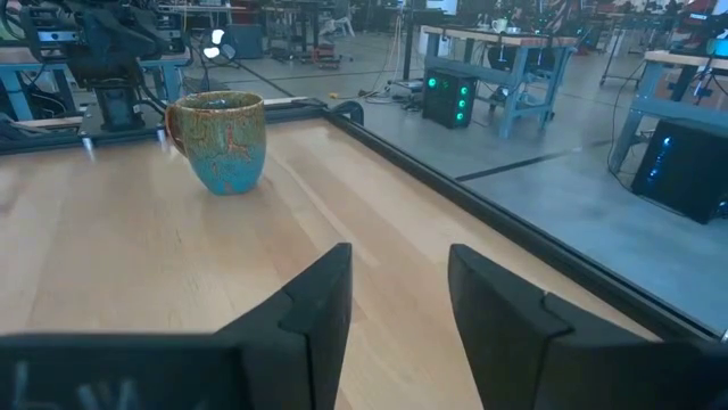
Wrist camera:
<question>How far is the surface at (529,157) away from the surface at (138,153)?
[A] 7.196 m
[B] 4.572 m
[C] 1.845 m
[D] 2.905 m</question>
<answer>D</answer>
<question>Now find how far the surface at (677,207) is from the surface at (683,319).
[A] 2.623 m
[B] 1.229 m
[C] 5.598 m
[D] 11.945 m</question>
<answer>A</answer>
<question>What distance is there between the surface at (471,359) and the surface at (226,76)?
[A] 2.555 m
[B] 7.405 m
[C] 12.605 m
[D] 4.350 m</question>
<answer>D</answer>
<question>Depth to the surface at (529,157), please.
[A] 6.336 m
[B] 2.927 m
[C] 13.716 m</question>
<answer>B</answer>
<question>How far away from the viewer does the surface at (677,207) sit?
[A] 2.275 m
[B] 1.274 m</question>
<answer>A</answer>
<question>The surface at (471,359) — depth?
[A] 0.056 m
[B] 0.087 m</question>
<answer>B</answer>
